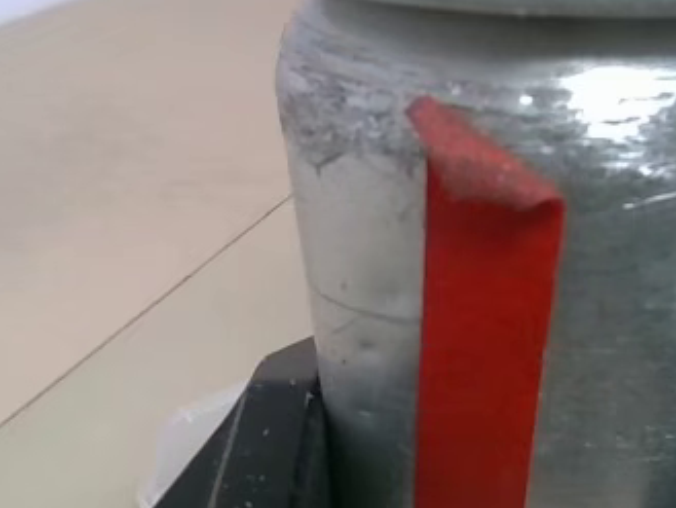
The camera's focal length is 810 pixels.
Are the camera and the surface at <411, 352> separated by more than 20 cm?
(A) Yes
(B) No

(B) No

which is nearer, the surface at <196, 295> or the surface at <331, 441>
(A) the surface at <331, 441>
(B) the surface at <196, 295>

(A) the surface at <331, 441>

How far is it from the surface at <635, 393> over to the surface at <411, 352>?
(A) 1.8 cm
(B) 3.8 cm

(A) 1.8 cm

Which is closer to the camera if you compare the surface at <79, 340> and the surface at <635, 393>?
(A) the surface at <635, 393>
(B) the surface at <79, 340>

(A) the surface at <635, 393>

Would the surface at <617, 375> be more than 2.9 cm from the camera in this shot?
(A) Yes
(B) No

(A) Yes

Determine whether the surface at <192, 254> is positioned at a distance of less than 70 cm from the camera.
(A) Yes
(B) No

(A) Yes

